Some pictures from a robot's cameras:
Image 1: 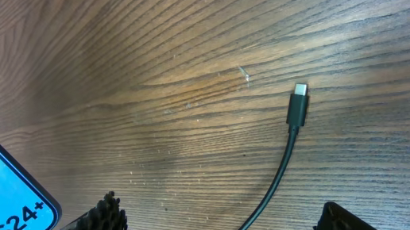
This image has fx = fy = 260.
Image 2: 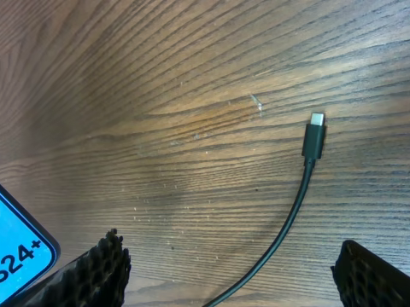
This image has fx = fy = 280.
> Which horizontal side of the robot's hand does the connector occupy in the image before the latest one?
Right.
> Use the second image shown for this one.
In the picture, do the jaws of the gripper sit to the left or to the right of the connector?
Left.
